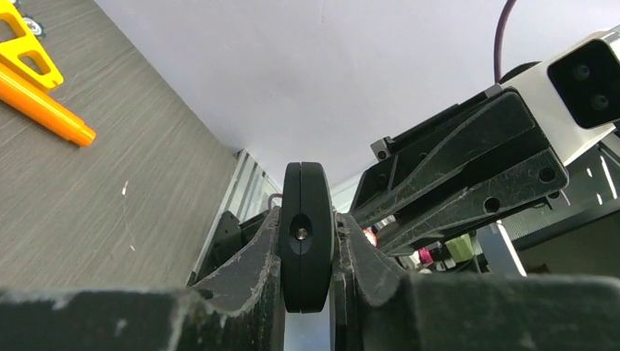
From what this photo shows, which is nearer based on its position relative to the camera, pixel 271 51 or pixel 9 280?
pixel 9 280

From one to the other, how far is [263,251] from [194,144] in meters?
0.703

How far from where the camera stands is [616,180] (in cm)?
323.3

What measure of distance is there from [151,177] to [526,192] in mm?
553

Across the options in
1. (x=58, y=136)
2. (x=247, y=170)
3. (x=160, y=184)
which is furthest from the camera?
(x=247, y=170)

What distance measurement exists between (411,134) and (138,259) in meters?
0.423

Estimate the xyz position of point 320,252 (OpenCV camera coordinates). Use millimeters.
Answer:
(3, 19, 98)

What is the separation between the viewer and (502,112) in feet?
0.686

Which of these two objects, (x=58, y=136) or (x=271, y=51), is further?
(x=271, y=51)

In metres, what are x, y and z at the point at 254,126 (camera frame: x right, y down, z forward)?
(-0.122, -0.107, 0.871)

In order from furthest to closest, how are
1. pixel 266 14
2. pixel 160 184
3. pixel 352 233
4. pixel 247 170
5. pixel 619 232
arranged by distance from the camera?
pixel 619 232
pixel 247 170
pixel 266 14
pixel 160 184
pixel 352 233

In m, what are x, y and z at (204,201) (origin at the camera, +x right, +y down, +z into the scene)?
(-0.185, 0.045, 0.711)

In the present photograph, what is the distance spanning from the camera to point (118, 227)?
20.96 inches

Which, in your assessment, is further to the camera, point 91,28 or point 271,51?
point 271,51

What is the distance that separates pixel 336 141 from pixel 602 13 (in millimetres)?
564

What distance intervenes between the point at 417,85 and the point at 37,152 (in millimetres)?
651

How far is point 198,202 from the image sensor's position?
0.696m

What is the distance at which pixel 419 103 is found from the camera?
32.43 inches

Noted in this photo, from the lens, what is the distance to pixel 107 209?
1.741 ft

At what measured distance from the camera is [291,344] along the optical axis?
734 mm

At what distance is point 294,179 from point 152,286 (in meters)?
0.496

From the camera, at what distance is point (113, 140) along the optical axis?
0.594 metres

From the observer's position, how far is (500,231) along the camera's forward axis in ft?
3.306
